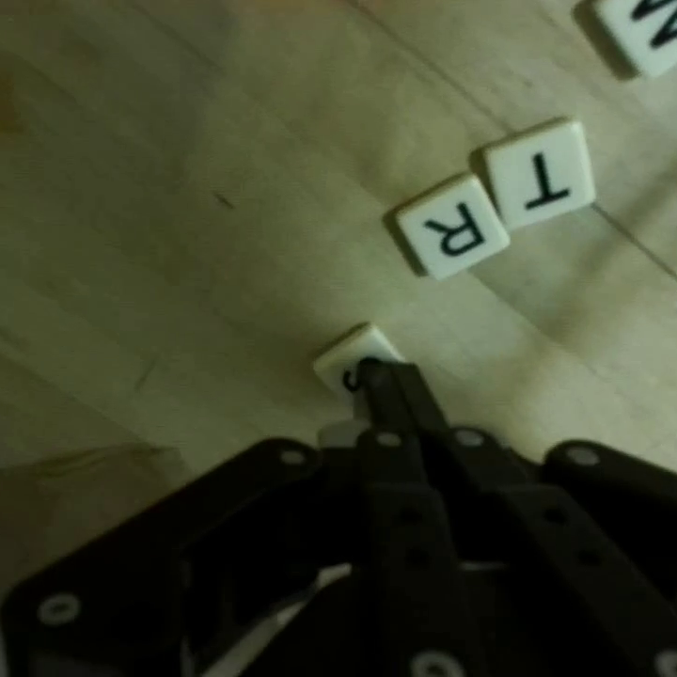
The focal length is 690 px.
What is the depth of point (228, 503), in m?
0.106
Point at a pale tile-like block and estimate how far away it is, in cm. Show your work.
Position in the image: (541, 172)
Edge pixels: (493, 186), (589, 160)
Size in the image = sqrt((589 - 493)^2 + (186 - 160)^2) = 99 px
Actual size ≈ 1.9 cm
Distance = focal length * actual size / size in the image = 690 * 1.9 / 99 = 13.2 cm
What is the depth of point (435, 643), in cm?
7.2
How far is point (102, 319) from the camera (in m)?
0.175
